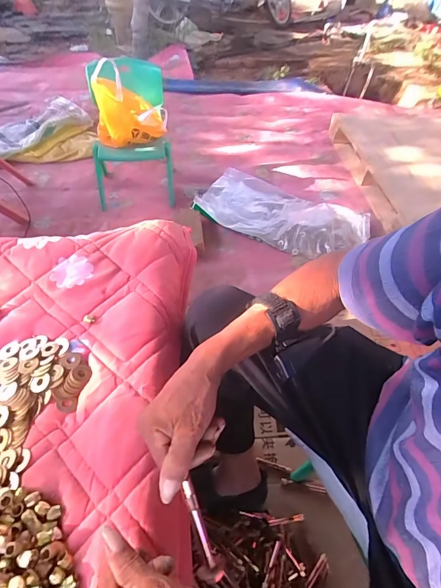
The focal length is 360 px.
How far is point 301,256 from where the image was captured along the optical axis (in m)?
1.433

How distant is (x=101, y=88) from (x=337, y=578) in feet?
5.371

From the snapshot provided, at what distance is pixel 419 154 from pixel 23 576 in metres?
2.341

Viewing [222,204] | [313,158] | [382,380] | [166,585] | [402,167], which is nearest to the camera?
[166,585]

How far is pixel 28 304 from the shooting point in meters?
0.523

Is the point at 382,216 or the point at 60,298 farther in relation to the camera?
the point at 382,216

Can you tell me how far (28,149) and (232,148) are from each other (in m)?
1.130

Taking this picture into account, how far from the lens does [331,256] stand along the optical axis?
1.519 feet

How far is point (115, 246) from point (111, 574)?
431 mm

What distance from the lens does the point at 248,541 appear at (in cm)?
66.9

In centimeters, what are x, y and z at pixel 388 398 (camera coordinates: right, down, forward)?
(23.3, 14.5, 49.3)

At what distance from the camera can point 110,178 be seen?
1752 mm

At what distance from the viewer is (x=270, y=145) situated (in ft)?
7.491

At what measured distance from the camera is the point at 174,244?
24.20 inches

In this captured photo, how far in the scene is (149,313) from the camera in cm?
51.5

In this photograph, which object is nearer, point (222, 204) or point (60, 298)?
point (60, 298)

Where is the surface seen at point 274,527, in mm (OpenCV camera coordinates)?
(110, 473, 719)

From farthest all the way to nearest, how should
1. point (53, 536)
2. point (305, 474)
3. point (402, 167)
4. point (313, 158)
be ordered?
1. point (313, 158)
2. point (402, 167)
3. point (305, 474)
4. point (53, 536)

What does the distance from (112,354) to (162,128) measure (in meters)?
1.261

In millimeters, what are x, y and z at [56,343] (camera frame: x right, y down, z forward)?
(-222, 67, 482)

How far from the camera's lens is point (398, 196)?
1.612 meters

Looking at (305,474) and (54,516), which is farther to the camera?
(305,474)

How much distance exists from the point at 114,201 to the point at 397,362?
1.473 metres
